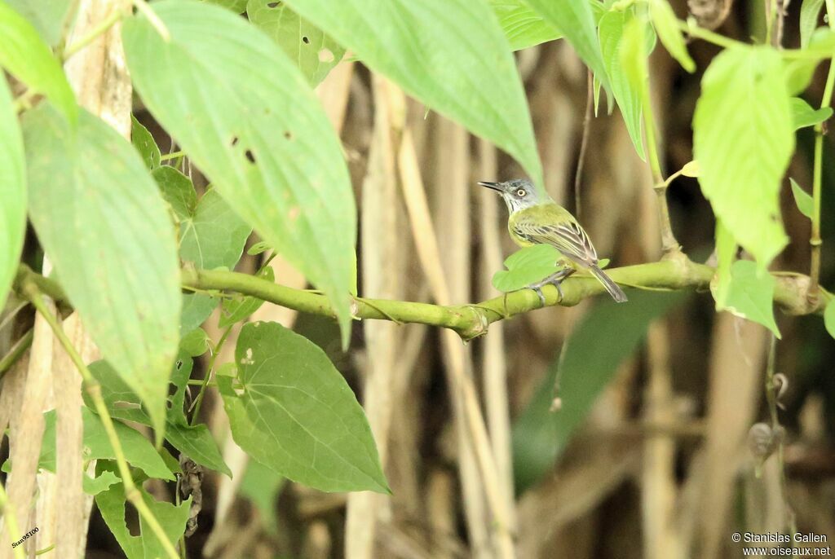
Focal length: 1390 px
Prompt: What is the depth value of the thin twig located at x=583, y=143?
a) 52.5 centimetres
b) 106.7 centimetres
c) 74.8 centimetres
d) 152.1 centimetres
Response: c

